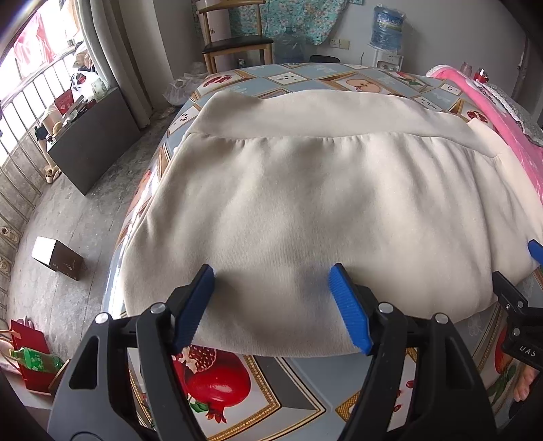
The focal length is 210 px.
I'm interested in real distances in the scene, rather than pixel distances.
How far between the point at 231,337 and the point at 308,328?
0.134 ft

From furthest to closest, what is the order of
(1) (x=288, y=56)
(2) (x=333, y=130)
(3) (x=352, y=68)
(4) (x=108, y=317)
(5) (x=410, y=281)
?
1. (1) (x=288, y=56)
2. (3) (x=352, y=68)
3. (2) (x=333, y=130)
4. (5) (x=410, y=281)
5. (4) (x=108, y=317)

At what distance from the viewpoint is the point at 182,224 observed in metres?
0.138

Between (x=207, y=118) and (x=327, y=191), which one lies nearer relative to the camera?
(x=327, y=191)

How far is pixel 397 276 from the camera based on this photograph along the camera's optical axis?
0.108 meters

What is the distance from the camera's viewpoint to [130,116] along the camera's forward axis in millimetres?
978

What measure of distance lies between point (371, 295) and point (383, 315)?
1.6cm

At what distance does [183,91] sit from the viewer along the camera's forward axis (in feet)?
3.781

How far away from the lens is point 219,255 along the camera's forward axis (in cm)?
12.7

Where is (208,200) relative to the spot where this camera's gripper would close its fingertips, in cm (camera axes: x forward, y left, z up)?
(1.8, 4.7, 4.6)

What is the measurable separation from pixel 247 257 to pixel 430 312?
12.2cm

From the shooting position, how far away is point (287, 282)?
4.44 inches

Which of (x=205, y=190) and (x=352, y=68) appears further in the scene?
(x=352, y=68)

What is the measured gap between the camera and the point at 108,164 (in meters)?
0.973

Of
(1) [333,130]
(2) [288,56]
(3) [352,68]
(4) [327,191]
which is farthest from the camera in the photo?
(2) [288,56]

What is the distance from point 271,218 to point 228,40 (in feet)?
4.721

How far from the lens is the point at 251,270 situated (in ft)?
0.392

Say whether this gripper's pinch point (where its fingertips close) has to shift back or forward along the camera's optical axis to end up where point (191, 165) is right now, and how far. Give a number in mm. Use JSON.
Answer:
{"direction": "forward", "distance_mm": 33}

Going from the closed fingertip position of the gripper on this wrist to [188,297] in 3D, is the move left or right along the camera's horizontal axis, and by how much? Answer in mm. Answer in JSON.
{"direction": "left", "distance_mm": 36}

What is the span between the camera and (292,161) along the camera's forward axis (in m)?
0.153

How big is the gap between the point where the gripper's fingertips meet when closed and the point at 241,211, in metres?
0.045

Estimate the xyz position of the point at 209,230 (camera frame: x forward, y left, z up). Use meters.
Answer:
(0.136, 0.043, -0.010)

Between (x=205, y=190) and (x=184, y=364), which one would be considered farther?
(x=205, y=190)

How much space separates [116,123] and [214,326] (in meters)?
1.365

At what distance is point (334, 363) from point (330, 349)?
0.079ft

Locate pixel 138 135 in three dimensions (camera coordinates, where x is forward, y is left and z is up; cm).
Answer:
(109.7, 88.9, 53.1)

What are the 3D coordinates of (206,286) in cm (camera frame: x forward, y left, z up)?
(10.0, 3.5, -3.7)
